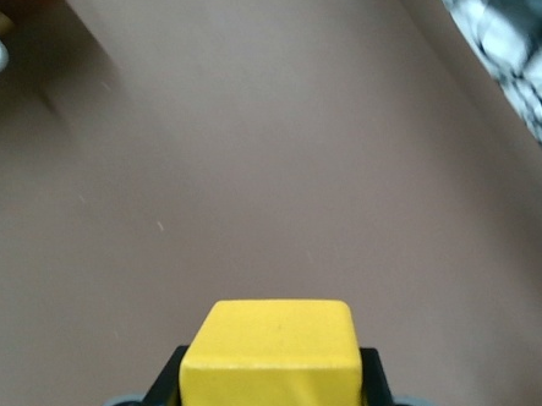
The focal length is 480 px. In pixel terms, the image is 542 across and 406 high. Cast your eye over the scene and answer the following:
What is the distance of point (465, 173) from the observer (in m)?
0.594

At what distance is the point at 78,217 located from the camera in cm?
61.4

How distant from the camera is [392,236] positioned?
1.962 feet

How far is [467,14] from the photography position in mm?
535

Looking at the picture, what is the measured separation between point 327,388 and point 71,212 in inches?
21.73

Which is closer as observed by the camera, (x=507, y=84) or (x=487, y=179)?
(x=507, y=84)

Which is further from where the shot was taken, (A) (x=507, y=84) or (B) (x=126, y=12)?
(B) (x=126, y=12)

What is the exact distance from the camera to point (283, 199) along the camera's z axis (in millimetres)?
604

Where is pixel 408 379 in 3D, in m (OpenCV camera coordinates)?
(0.177, 0.229, 0.598)

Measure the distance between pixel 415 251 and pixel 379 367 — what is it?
19.08 inches

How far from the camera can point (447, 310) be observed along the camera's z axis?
59.5cm

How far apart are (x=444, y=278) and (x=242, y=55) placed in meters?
0.385

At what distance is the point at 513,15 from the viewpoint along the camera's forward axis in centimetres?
51.9

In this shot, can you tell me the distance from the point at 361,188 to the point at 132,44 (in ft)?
1.121

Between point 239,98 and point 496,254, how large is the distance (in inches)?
15.29

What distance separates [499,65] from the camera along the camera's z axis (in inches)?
21.12

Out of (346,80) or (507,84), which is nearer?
(507,84)

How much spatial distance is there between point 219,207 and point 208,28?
22.7cm

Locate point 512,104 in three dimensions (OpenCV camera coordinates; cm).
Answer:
(31.5, -12.9, 59.2)

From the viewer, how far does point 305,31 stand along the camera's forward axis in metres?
0.601

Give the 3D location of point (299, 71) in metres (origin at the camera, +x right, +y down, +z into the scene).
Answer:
(0.037, -0.168, 0.602)
